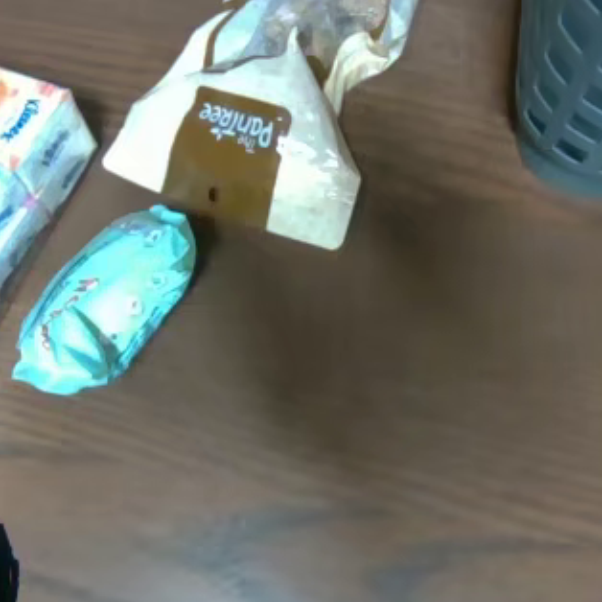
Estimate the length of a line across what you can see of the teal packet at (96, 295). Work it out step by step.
True size ≈ 5.4 cm
Opposite edges: (63, 270), (150, 336)
Size in pixels = √((150 - 63)² + (336 - 270)²) = 109 px
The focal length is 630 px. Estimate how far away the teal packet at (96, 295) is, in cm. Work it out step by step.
Distance from the camera = focal length × true size / size in pixels = 630 × 5.4 / 109 = 31.2 cm
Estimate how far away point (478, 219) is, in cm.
36.7
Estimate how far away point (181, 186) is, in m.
0.363
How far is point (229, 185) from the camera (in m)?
0.351
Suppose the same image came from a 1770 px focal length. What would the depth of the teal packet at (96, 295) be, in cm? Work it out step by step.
Distance from the camera = focal length × true size / size in pixels = 1770 × 5.4 / 109 = 87.7 cm
